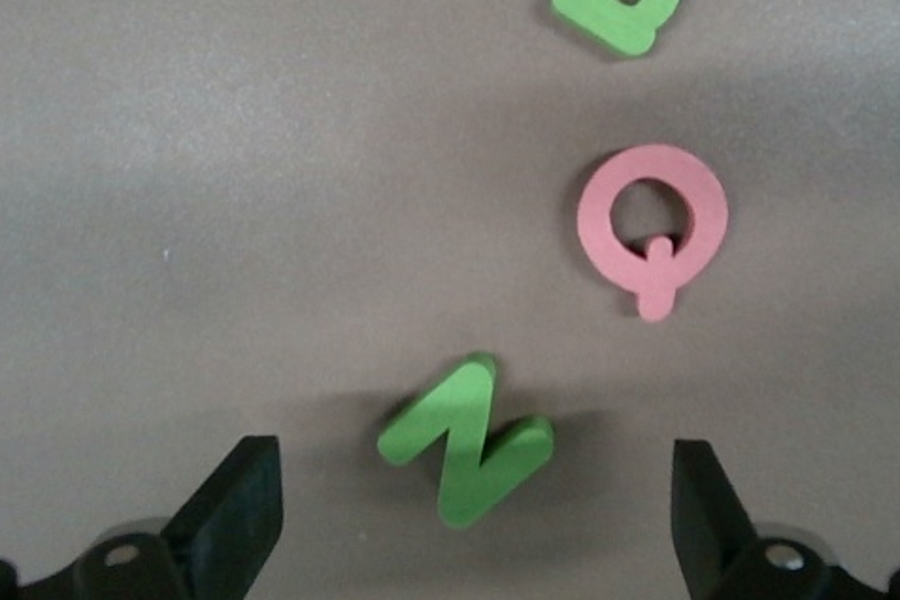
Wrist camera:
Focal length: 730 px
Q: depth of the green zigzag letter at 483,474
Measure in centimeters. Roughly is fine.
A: Approx. 17cm.
